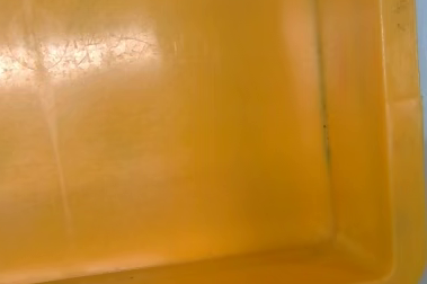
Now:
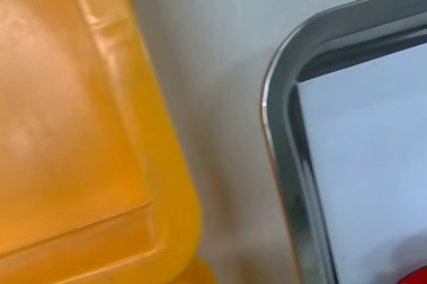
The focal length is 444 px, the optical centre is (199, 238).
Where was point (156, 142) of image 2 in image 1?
[408, 194]
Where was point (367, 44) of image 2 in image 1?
out of view
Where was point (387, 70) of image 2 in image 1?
out of view
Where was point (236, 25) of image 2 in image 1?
out of view
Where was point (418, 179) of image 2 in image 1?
out of view
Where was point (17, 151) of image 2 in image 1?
[231, 175]
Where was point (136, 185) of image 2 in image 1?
[322, 222]
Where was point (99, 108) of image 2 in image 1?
[308, 153]
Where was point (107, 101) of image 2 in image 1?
[317, 149]
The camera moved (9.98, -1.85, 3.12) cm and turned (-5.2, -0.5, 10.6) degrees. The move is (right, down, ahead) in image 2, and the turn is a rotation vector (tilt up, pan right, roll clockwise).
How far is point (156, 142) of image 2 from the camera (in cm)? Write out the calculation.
In image 1: (408, 194)
Lens distortion: small
With the camera's turn undone = (408, 194) rotated by (5.2, 0.5, -10.6) degrees = (401, 114)
Shift in x = 401 - 156 = 245 px
Pixels from centre = 401 - 199 = 202 px
Depth = (focal length · move right - pixels from centre · move ahead) / shift = (444 · 9.98 - 202 · 3.12) / 245 = (4431.12 - 630.24) / 245 = 3800.88 / 245 = 15.5 cm
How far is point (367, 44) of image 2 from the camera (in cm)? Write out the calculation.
In image 1: out of view, so can't triangulate
Estimated depth ≈ 20.4 cm
